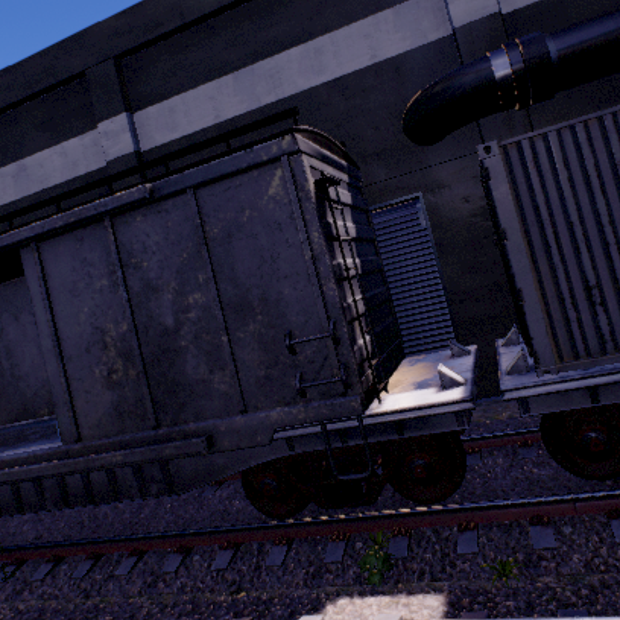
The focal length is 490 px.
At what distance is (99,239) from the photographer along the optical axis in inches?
266

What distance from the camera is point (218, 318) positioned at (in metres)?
6.21

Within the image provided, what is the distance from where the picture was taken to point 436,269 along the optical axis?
10.5 m

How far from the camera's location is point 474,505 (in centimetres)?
567

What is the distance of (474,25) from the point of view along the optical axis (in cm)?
905

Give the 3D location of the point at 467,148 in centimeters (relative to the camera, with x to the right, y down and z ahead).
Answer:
(328, -339, 962)

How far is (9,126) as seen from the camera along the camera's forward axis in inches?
542

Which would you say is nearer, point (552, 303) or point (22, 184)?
point (552, 303)

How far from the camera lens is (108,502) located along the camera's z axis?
7437mm

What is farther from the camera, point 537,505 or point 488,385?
point 488,385

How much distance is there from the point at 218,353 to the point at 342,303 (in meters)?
1.75

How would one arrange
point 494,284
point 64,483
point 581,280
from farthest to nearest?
point 494,284
point 64,483
point 581,280

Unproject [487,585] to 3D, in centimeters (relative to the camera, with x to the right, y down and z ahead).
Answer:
(172, 262, 489)

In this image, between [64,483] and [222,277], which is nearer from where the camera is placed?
[222,277]

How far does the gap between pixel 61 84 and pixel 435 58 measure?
32.3 feet

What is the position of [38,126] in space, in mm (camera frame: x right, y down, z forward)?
(-7440, -5111, 13411)

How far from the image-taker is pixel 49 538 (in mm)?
8989

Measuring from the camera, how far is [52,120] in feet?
43.4

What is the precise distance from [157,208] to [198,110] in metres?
6.44

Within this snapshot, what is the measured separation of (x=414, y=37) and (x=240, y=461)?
888 centimetres

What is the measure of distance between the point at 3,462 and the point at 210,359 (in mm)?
3919

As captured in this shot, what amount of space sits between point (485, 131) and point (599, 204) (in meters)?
5.05

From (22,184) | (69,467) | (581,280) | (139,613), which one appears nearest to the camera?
(581,280)
